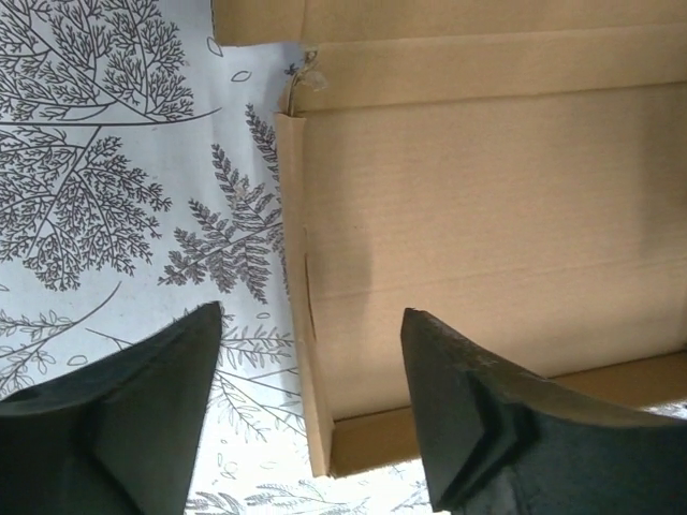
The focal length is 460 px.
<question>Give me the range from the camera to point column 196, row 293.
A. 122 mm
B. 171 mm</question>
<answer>B</answer>
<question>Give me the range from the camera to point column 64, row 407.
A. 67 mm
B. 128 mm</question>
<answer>A</answer>
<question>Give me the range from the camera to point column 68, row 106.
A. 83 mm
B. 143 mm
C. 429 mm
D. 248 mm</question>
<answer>B</answer>
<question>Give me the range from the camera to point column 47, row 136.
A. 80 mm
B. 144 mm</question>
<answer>B</answer>
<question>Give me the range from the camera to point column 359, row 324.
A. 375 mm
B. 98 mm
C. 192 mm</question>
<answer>C</answer>
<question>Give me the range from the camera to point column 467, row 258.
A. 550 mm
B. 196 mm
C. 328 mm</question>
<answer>B</answer>
